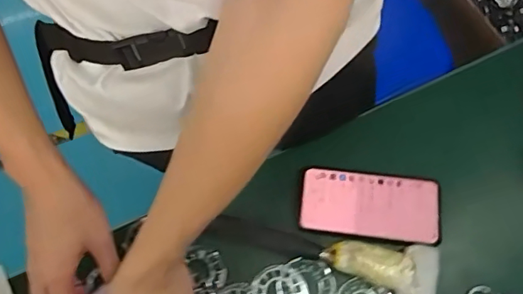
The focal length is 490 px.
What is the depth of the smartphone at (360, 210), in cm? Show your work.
Edge pixels: (300, 198), (440, 214)
True size across the line of sight ≈ 15.7 cm
Size in pixels = √((440 - 300)² + (214 - 198)²) = 141 px
Distance = focal length · true size / size in pixels = 490 · 15.7 / 141 = 54.6 cm
